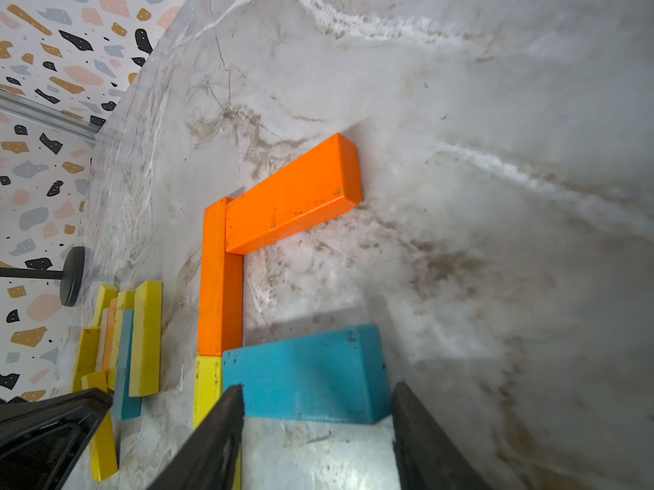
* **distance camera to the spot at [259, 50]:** 20 centimeters
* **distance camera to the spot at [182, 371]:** 20 centimeters
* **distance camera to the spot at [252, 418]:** 15 centimeters
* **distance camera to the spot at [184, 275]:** 23 centimeters
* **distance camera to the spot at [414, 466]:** 8 centimeters
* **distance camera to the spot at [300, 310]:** 14 centimeters
